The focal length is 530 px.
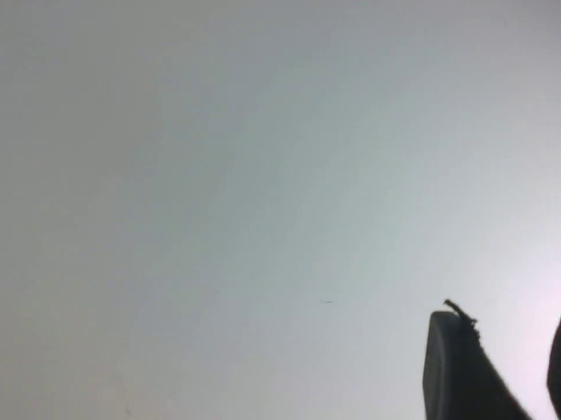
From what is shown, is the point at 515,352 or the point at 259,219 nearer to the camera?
the point at 259,219

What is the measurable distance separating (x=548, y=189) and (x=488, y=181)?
0.132 meters

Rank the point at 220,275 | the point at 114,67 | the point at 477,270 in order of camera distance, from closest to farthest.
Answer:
the point at 114,67, the point at 220,275, the point at 477,270

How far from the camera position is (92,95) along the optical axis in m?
0.627

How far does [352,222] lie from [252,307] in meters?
0.194

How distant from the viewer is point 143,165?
2.162 ft

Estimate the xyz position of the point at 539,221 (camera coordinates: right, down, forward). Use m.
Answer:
(0.460, 0.021, 0.919)

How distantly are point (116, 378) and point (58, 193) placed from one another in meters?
0.243

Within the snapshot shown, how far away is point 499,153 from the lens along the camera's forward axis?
872 millimetres

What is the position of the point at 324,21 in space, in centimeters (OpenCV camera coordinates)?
(6.1, -25.8, 72.4)

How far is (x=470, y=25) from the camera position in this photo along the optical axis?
0.817m

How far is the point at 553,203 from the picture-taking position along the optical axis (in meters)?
0.923

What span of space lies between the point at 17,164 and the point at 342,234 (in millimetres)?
434

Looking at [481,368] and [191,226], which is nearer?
[481,368]

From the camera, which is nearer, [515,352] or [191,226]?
[191,226]

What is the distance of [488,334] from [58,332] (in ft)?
2.287

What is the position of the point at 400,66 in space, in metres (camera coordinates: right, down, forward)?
(0.177, -0.213, 0.780)

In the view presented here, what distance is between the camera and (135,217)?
665mm

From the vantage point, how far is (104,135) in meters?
0.637

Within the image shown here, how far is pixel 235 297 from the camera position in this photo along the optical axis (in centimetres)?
73.4

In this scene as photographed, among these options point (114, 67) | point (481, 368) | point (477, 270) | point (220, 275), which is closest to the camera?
point (481, 368)

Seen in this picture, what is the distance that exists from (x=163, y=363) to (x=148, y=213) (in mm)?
202

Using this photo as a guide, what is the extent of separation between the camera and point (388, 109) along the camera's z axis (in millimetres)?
783
